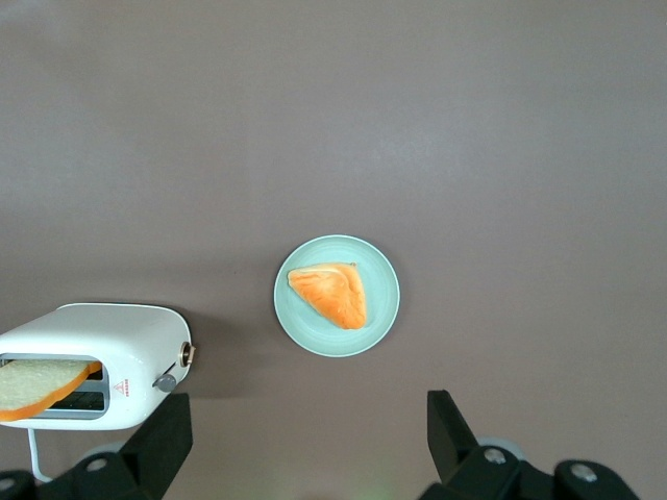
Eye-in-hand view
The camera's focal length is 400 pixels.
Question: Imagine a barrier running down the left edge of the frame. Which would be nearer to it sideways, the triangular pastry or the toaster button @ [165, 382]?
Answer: the toaster button

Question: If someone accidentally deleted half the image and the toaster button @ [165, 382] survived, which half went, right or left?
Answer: right

